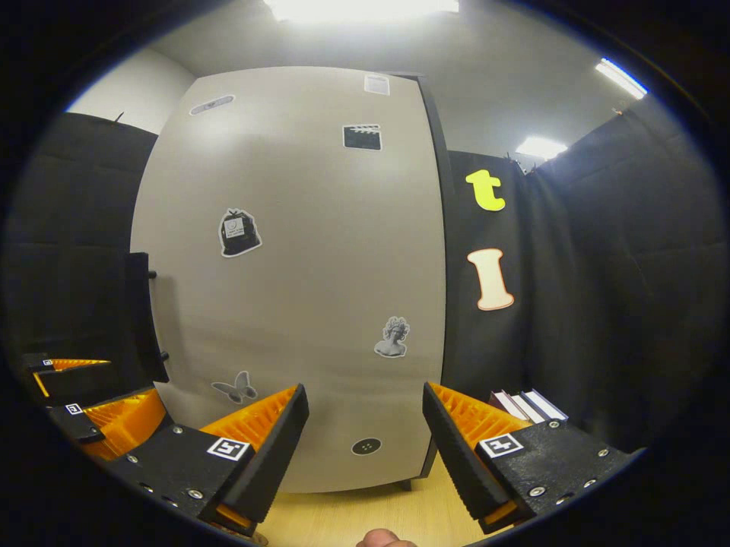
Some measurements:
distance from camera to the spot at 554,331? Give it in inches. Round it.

29 in

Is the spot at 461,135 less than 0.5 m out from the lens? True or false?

false

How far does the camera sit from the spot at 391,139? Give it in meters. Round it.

0.27 m

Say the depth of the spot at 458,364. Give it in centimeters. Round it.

80 cm

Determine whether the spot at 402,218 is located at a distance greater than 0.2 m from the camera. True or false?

true

